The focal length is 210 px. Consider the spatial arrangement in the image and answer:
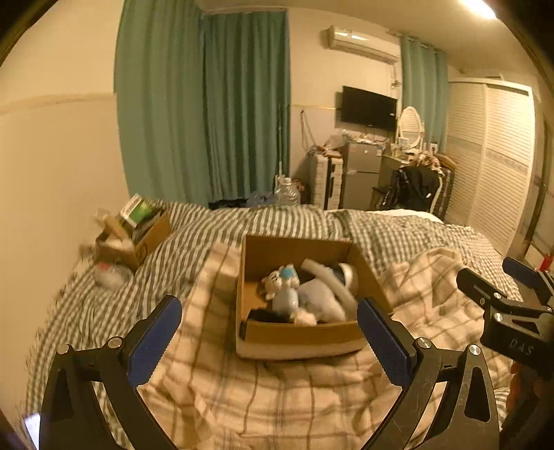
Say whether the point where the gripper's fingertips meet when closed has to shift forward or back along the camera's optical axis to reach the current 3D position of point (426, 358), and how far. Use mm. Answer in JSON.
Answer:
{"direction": "back", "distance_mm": 78}

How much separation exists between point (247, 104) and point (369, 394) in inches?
97.62

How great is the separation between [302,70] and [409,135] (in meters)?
1.52

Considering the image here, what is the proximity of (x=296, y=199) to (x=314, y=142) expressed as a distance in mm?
847

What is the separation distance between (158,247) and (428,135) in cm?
308.5

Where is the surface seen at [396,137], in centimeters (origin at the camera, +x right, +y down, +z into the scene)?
(152.7, -119.2, 202.1)

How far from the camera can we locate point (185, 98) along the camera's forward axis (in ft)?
4.51

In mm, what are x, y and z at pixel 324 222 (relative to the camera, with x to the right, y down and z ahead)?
(170, -46, 640)

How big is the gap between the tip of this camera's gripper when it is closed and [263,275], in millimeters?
291

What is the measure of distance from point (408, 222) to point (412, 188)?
3.324 ft

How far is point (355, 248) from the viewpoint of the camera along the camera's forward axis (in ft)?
1.28

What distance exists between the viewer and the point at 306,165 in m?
2.32

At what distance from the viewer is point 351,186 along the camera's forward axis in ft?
6.69

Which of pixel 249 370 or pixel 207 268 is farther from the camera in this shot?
pixel 207 268

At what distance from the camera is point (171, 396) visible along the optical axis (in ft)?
0.64

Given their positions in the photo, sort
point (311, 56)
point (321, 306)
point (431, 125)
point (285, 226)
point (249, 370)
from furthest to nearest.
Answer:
point (431, 125), point (311, 56), point (285, 226), point (321, 306), point (249, 370)

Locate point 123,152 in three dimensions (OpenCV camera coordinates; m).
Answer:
(-0.681, -0.397, 0.775)

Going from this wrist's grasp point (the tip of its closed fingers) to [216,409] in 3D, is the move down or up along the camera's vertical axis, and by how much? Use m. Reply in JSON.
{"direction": "down", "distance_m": 0.191}

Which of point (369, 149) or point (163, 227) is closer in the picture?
point (163, 227)

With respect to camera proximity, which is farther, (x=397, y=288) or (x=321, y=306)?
(x=397, y=288)

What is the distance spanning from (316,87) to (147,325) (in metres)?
2.54

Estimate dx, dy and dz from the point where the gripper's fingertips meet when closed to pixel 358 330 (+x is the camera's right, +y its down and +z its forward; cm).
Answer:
(12.0, 9.0, 11.7)

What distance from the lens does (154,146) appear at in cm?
101.9

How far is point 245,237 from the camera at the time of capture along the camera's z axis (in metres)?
0.36

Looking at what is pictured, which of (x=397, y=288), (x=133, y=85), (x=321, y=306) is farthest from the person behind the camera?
(x=133, y=85)

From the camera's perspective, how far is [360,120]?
6.579 ft

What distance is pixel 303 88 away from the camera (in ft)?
6.23
